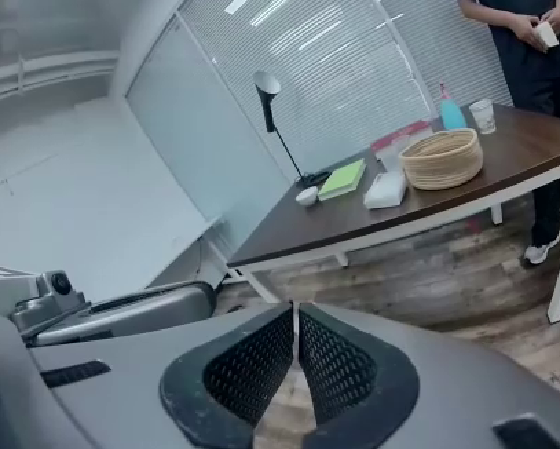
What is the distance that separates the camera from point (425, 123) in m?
0.674

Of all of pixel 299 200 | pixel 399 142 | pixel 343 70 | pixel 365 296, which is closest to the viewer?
pixel 399 142

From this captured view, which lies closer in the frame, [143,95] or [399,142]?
[399,142]

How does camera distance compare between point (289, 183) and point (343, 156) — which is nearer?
point (343, 156)

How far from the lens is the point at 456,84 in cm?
73.9

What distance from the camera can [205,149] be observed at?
1.639 m

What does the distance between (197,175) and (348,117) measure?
1.404 meters

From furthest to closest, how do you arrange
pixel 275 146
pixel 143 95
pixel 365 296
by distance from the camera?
pixel 143 95
pixel 275 146
pixel 365 296

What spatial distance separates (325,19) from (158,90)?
58.10 inches

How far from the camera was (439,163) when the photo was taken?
0.350 m

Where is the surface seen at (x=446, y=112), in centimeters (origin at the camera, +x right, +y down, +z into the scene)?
(58.2, -38.2, 53.4)

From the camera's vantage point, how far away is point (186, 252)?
6.158ft

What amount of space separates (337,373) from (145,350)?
7.1 centimetres

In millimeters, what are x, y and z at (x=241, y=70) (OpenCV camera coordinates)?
(-275, -1011, 1164)

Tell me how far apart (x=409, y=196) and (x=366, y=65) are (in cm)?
92.4

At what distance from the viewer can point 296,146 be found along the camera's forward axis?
1324 mm

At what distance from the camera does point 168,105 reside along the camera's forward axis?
1.526m

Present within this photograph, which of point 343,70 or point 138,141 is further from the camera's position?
point 138,141

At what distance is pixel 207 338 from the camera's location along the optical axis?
0.243 feet

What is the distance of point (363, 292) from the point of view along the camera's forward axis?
1237 mm

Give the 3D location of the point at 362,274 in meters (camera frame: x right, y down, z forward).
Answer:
(0.561, 0.354, 1.361)

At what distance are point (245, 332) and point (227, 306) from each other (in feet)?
6.920
